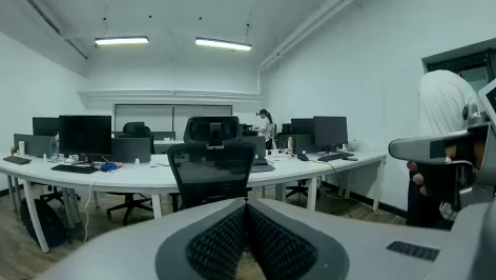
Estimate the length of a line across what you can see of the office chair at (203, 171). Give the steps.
Actual size ~ 47.3 cm
Edge pixels: (174, 177), (251, 163)
Size in pixels = sqrt((251 - 174)**2 + (177 - 163)**2) = 78 px
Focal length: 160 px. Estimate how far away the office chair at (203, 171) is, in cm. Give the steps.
Depth = focal length * actual size / size in pixels = 160 * 47.3 / 78 = 97.0 cm
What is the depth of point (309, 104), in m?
3.092
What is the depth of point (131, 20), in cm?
278.2
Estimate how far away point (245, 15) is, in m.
3.078
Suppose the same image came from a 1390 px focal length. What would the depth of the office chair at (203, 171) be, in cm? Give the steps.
Depth = focal length * actual size / size in pixels = 1390 * 47.3 / 78 = 842.9 cm
